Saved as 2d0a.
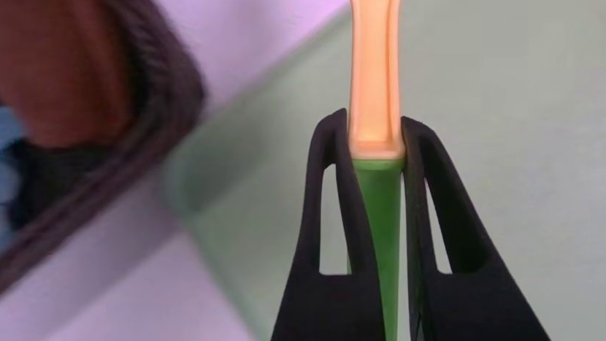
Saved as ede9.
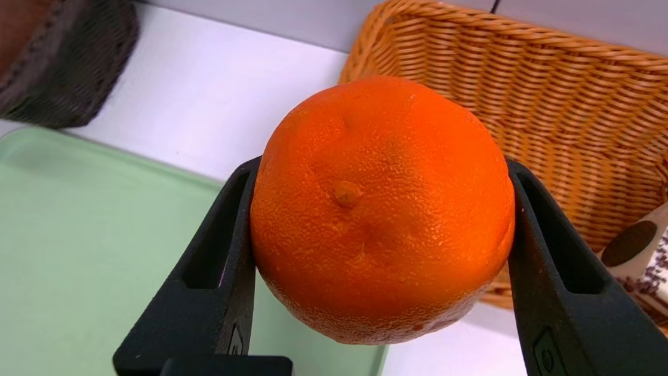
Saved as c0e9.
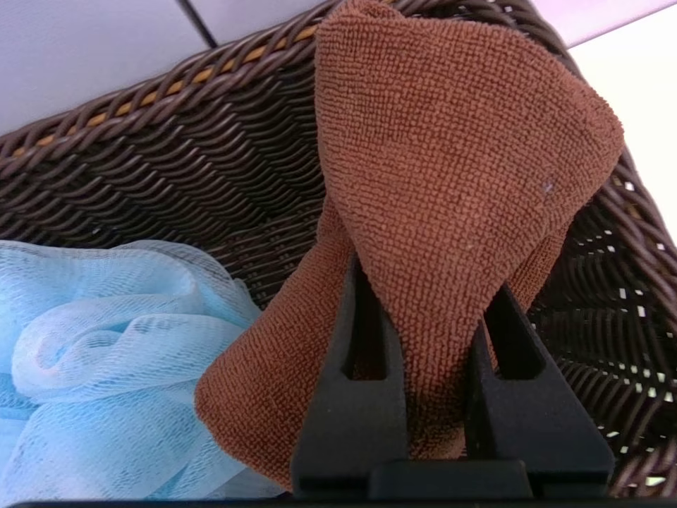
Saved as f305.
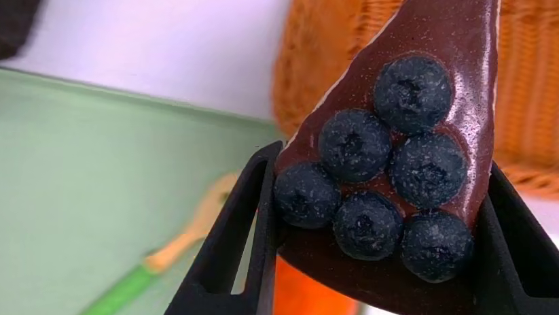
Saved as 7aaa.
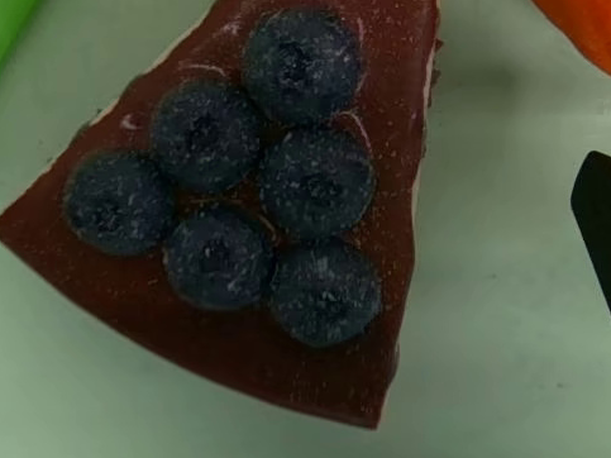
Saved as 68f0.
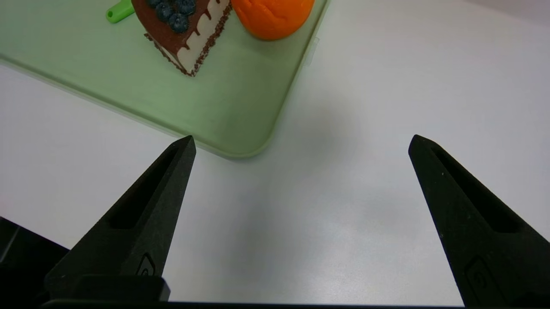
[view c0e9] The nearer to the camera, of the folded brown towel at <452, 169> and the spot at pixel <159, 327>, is the folded brown towel at <452, 169>.
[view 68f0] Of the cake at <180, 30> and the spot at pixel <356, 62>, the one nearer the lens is the cake at <180, 30>.
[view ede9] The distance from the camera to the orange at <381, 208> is 8 cm.
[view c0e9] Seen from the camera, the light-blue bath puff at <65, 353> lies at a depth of 14 cm.
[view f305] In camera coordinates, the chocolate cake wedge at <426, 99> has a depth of 10 cm.
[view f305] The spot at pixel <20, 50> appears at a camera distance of 39 cm.
